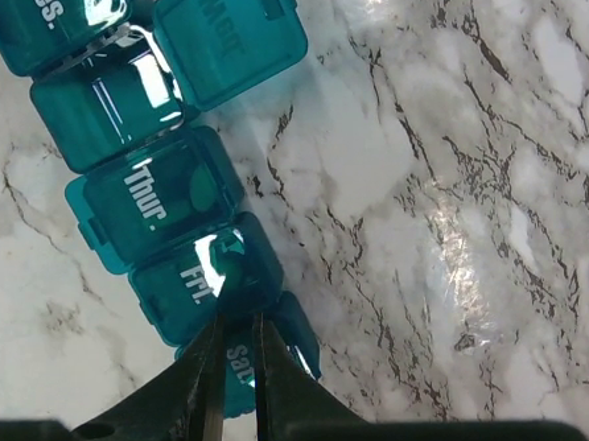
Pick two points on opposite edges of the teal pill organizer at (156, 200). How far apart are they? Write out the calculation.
Physical span ≈ 2.7 cm
Edge pixels: (134, 151), (177, 243)
Span in the image = √((177 - 134)² + (243 - 151)²) = 102 px
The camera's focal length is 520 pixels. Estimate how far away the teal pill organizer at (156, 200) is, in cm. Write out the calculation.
Depth = focal length × physical span / span in the image = 520 × 2.7 / 102 = 13.8 cm
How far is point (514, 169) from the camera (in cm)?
14.7
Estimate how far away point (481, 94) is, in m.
0.142
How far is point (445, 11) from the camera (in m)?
0.136
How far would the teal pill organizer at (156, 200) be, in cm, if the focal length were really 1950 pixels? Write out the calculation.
Depth = focal length × physical span / span in the image = 1950 × 2.7 / 102 = 51.6 cm
